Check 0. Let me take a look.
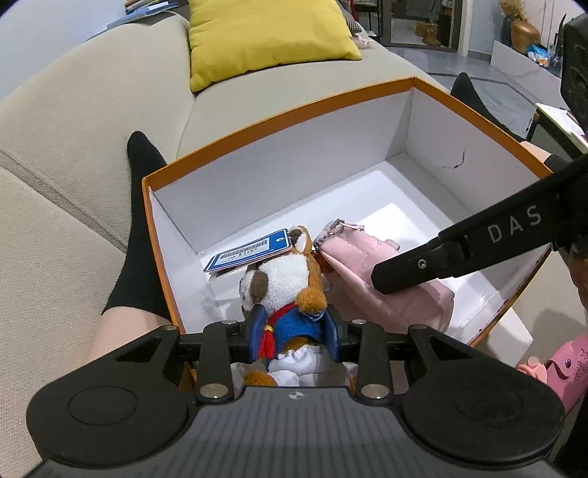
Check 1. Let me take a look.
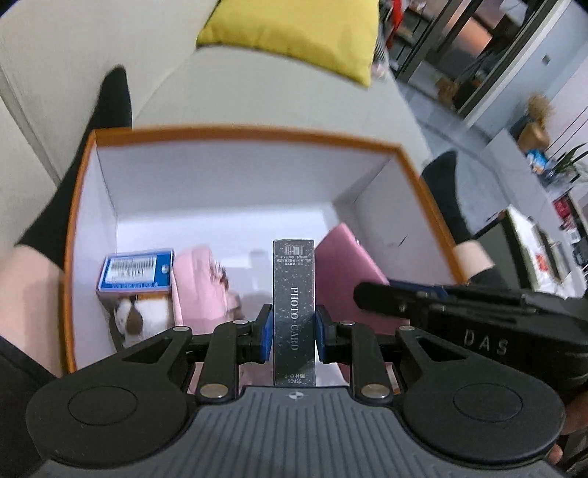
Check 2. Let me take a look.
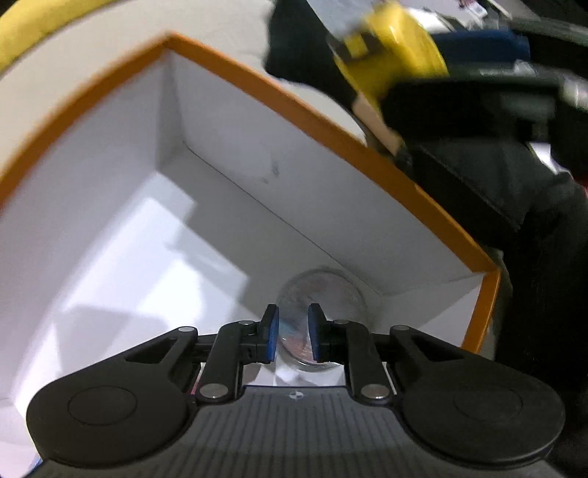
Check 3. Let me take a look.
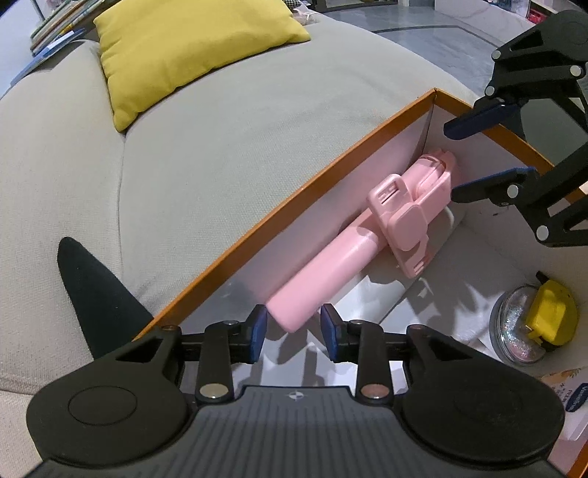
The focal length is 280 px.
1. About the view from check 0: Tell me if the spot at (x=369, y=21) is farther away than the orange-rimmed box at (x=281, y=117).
yes
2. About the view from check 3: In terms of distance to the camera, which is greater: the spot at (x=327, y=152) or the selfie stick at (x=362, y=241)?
Between the spot at (x=327, y=152) and the selfie stick at (x=362, y=241), the one lying at greater depth is the spot at (x=327, y=152).
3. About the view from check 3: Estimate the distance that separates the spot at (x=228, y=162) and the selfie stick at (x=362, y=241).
From the spot at (x=228, y=162) to the selfie stick at (x=362, y=241) it is 0.221 m.
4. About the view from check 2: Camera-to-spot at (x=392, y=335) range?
The camera is separated from the spot at (x=392, y=335) by 0.088 m.
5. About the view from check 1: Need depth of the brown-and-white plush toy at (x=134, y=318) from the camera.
The picture puts the brown-and-white plush toy at (x=134, y=318) at a depth of 0.157 m.
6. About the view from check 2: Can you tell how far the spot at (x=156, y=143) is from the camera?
The spot at (x=156, y=143) sits 0.166 m from the camera.
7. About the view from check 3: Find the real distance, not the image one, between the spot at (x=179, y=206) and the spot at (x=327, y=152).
The distance separating the spot at (x=179, y=206) and the spot at (x=327, y=152) is roughly 0.188 m.
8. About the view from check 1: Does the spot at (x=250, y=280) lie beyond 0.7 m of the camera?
no
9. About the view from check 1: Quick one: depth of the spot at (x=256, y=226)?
Relative to the camera, the spot at (x=256, y=226) sits at a depth of 0.296 m.
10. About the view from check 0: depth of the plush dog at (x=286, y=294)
The plush dog at (x=286, y=294) lies at roughly 0.131 m from the camera.
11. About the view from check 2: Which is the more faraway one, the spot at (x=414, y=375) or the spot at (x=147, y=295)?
Of the spot at (x=414, y=375) and the spot at (x=147, y=295), the one sitting further away is the spot at (x=147, y=295).
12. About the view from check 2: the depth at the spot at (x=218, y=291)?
The spot at (x=218, y=291) has a depth from the camera of 0.162 m.
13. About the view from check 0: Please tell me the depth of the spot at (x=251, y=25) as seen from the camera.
The camera sees the spot at (x=251, y=25) at a depth of 0.503 m.
